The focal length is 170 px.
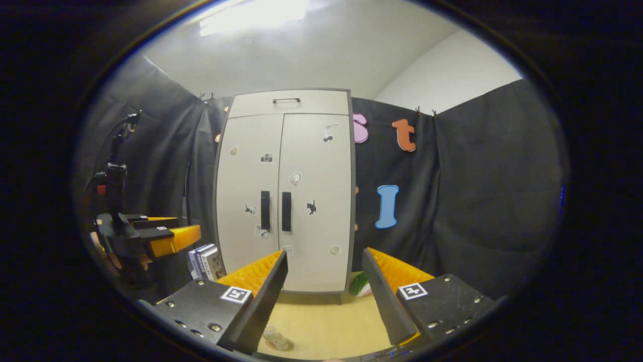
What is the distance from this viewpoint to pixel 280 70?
1.618m

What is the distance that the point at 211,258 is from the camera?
542mm

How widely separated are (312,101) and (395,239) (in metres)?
1.063

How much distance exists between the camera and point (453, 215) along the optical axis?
834 millimetres

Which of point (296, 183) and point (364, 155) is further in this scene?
point (364, 155)

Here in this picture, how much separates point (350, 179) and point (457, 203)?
0.883 meters

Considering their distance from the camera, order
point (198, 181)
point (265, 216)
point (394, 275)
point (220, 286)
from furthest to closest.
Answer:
point (198, 181) → point (265, 216) → point (394, 275) → point (220, 286)

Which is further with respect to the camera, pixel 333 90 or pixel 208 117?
pixel 208 117

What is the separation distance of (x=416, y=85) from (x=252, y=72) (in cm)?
213.2

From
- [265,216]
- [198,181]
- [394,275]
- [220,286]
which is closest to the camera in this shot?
[220,286]

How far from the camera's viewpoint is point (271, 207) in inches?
21.45

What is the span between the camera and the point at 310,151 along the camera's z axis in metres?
0.568

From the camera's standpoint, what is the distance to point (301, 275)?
0.533 m

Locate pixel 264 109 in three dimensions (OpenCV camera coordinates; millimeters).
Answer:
(-238, -353, 568)

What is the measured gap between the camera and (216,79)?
1.492m

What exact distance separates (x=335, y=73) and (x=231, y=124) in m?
1.993

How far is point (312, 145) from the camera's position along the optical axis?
569 mm

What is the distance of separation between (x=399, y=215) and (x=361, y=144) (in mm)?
596

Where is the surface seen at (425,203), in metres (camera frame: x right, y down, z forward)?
(0.756, 0.159, 0.997)

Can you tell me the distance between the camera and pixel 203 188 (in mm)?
797

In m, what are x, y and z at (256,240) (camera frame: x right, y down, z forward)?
(-0.243, 0.234, 0.534)

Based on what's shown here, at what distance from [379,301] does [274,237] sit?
0.523m

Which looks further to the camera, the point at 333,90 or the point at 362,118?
the point at 362,118
